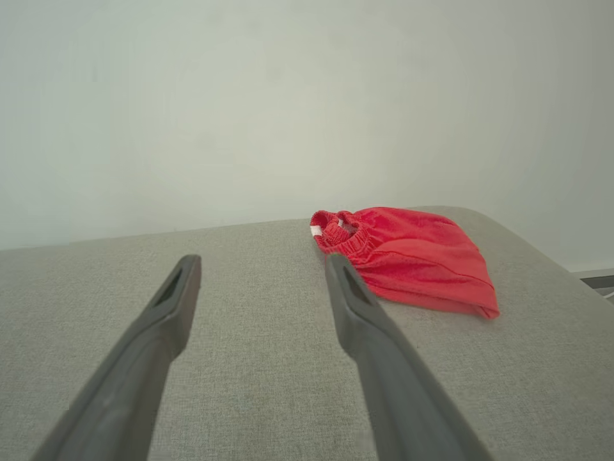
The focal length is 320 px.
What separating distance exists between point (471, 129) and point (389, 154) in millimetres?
149

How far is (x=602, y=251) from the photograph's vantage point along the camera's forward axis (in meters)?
0.755

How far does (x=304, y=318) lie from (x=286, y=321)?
0.016m

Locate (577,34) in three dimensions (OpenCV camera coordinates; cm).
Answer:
(44.7, -32.3, 53.8)

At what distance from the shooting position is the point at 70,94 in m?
0.489

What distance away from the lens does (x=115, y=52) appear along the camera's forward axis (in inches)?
18.56

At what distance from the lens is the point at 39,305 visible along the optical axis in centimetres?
30.4

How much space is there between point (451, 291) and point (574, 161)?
1.838 feet

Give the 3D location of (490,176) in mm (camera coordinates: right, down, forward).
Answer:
(353, -105, 642)

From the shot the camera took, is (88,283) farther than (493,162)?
No

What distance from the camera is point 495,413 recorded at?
8.55 inches

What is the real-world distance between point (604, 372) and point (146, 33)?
669 millimetres

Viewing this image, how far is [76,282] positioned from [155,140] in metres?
0.302

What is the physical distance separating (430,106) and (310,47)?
0.232m

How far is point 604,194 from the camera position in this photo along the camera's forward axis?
687 millimetres

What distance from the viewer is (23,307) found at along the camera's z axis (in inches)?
11.86

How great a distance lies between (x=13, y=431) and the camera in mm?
195

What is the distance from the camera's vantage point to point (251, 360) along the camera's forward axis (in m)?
0.248

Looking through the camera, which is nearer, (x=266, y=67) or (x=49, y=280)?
(x=49, y=280)

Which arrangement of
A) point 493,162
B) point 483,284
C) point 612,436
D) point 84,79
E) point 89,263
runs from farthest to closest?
point 493,162
point 84,79
point 89,263
point 483,284
point 612,436

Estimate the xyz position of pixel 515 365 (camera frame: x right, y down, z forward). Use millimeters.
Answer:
(156, 101, 248)

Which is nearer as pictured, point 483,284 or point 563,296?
point 483,284

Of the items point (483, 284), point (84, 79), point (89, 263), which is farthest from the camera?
point (84, 79)
